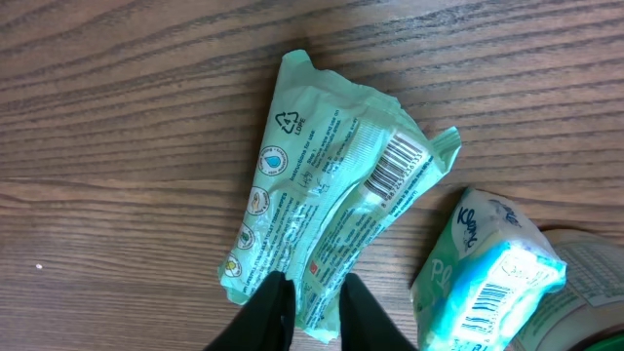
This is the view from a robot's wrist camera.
### Quick check: width of the barcode at pixel (384,181), in centimetres?
around 1.2 cm

### How long do you think the barcode at pixel (384,181) is, in centimetres?
around 2.4 cm

